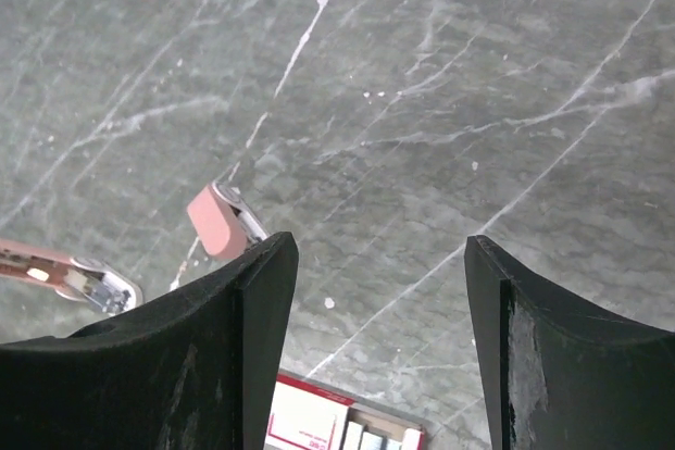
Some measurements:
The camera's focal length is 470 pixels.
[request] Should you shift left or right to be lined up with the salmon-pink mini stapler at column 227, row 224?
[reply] Left.
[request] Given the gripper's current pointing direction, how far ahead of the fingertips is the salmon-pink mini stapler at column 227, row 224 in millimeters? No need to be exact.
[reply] 91 mm.
